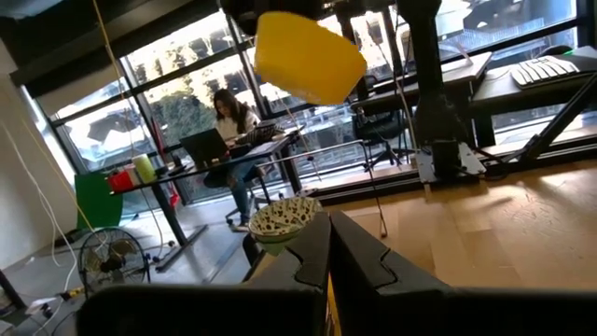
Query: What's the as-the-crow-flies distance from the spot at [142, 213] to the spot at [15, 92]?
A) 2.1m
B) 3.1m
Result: A
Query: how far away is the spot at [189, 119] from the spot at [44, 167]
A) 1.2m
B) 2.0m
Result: B
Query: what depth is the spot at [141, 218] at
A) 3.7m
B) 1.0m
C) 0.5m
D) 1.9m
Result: A
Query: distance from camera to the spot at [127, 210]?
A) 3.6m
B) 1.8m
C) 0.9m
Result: A
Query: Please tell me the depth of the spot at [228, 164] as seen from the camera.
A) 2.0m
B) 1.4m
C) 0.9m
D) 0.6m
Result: A
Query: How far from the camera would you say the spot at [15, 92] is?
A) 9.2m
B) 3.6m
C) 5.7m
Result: B
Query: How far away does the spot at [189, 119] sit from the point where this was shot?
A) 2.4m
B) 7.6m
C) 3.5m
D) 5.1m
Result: C
